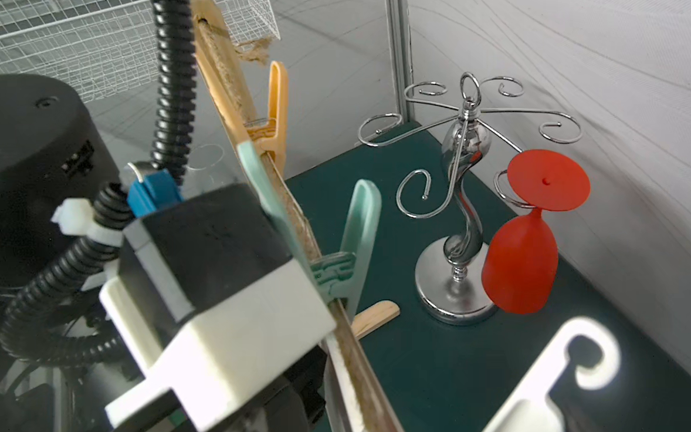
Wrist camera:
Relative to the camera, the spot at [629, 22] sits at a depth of 368 mm.
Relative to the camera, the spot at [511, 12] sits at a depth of 512 mm.
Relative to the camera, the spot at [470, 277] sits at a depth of 625 mm.
